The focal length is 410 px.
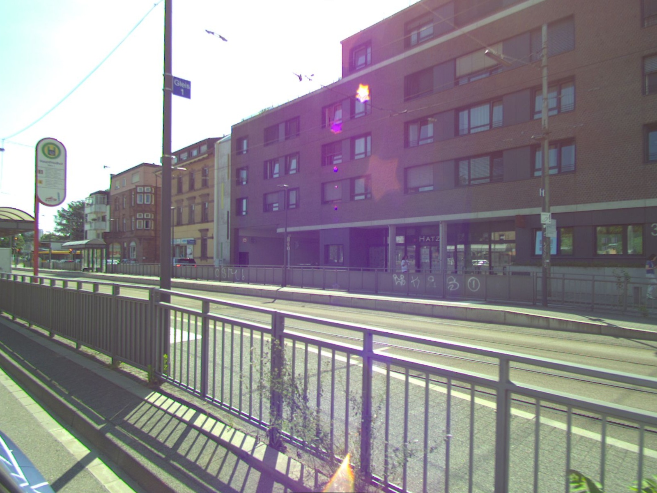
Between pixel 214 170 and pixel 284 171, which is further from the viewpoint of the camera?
pixel 214 170

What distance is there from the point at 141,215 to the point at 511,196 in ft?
165

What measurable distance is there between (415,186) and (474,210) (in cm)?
442

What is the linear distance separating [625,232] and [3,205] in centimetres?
2427

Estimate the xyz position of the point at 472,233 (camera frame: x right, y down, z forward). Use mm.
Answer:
(8847, -801, 25131)

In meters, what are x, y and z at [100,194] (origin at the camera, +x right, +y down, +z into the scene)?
(-37.24, -8.20, 67.15)

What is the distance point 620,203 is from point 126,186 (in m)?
61.7

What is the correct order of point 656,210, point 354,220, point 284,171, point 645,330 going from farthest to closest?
point 284,171 > point 354,220 > point 656,210 > point 645,330

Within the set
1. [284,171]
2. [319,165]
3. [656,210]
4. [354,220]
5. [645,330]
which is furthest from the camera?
[284,171]

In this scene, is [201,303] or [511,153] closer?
[201,303]

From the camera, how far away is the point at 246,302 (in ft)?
50.4

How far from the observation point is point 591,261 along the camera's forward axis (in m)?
18.8

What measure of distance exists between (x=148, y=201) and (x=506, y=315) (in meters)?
57.4

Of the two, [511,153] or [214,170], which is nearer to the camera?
[511,153]

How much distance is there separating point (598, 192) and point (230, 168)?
31702mm

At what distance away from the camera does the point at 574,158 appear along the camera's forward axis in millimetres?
19668

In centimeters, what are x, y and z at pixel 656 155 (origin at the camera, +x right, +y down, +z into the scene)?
(1410, -380, 1750)

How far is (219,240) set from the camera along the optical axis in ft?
140

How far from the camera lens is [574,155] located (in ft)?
77.2

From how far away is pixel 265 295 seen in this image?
54.6ft

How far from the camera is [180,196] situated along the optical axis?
4903 centimetres

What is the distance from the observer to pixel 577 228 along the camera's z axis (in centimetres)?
1929

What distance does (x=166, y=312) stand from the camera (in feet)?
40.1
